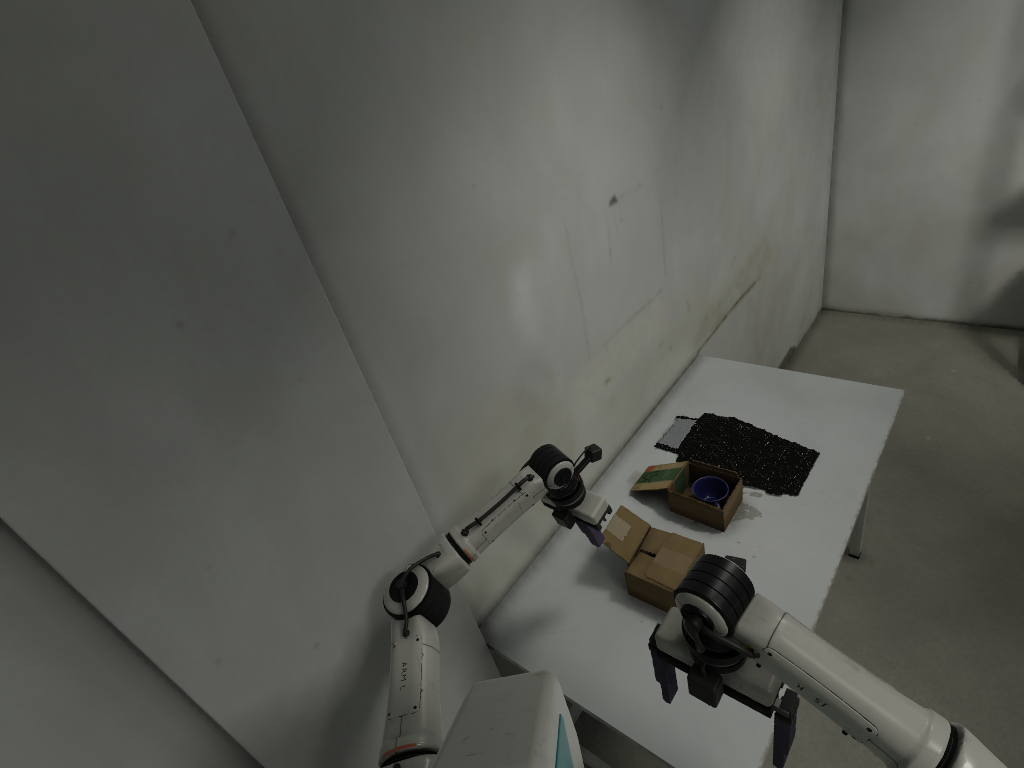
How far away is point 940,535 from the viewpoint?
1924 millimetres

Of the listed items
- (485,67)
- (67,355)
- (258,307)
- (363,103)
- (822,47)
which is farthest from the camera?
(822,47)

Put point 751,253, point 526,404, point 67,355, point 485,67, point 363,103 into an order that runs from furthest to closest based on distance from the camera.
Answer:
1. point 751,253
2. point 526,404
3. point 485,67
4. point 363,103
5. point 67,355

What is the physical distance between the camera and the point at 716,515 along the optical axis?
4.340 feet

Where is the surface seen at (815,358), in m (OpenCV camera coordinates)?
(1.528, -0.128, 2.854)

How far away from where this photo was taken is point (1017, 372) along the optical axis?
245.2cm

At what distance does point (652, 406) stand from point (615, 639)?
2.513 feet

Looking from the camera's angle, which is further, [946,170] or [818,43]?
[946,170]

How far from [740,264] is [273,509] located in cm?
186.1

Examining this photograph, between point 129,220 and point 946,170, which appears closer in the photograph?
point 129,220

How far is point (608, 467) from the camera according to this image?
1.613 meters

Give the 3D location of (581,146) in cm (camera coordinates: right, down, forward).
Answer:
(15.0, -51.3, 122.4)

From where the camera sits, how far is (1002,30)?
2.158m

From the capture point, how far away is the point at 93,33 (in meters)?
0.538

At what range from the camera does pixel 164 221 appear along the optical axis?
61.4 cm

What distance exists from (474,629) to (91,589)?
74.4 centimetres

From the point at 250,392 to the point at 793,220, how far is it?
2456mm

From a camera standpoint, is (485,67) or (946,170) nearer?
(485,67)

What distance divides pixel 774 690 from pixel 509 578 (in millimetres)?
828

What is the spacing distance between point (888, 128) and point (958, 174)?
1.168 feet

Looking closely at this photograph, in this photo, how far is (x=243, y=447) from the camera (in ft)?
2.399

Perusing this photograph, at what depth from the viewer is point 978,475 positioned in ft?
6.825

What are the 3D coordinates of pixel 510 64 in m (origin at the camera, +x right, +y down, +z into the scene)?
(-0.003, -0.574, 1.018)
